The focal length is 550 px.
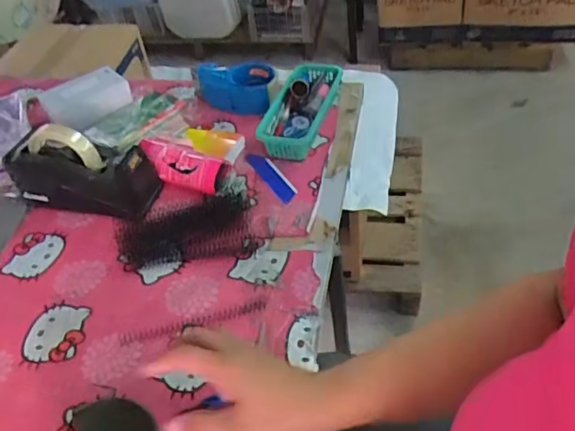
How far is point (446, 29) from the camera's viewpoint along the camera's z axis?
206.0 centimetres

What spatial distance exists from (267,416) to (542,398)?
0.742 feet

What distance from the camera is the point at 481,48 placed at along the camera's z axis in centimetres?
213.2

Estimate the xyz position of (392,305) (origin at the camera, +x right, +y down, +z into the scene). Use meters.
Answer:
(0.273, 0.234, 1.446)

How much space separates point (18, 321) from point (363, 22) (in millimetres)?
2217

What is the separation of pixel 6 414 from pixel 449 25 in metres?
1.958

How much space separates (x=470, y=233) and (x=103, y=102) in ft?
3.891

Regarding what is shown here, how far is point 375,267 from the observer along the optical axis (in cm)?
145.9

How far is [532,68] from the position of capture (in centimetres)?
220.3

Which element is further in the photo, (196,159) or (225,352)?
(196,159)

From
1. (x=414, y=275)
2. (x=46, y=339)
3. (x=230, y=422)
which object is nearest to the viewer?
(x=230, y=422)

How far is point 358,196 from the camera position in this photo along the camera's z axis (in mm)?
1259

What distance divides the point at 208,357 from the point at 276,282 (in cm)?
25.3

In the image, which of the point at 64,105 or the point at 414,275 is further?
the point at 414,275

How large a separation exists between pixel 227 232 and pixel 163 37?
72.12 inches

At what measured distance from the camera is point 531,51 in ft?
7.132

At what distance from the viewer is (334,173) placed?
2.735ft

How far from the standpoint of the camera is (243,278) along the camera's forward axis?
2.330 ft

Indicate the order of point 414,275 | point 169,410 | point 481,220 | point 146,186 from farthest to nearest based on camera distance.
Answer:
point 481,220
point 414,275
point 146,186
point 169,410

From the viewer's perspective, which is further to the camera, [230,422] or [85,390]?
[85,390]

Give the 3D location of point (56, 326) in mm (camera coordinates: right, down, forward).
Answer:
(-280, 134, 689)

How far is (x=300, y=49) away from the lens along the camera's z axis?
2.436 metres

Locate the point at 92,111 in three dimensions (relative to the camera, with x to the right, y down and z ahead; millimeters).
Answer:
(-334, -178, 951)
